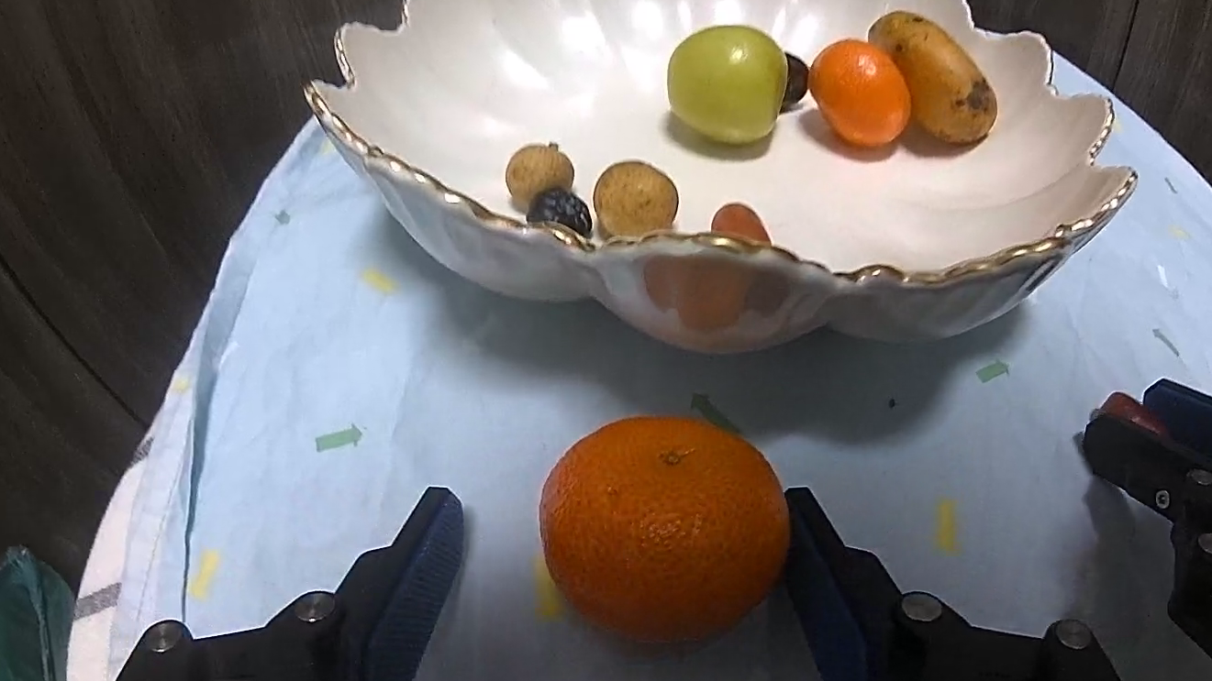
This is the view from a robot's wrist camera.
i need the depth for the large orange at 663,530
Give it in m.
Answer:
0.087 metres
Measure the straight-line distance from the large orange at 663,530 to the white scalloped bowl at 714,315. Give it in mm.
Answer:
38 millimetres
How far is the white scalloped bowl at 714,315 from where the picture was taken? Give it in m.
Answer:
0.098 metres
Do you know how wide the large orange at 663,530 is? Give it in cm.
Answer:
4.4 centimetres
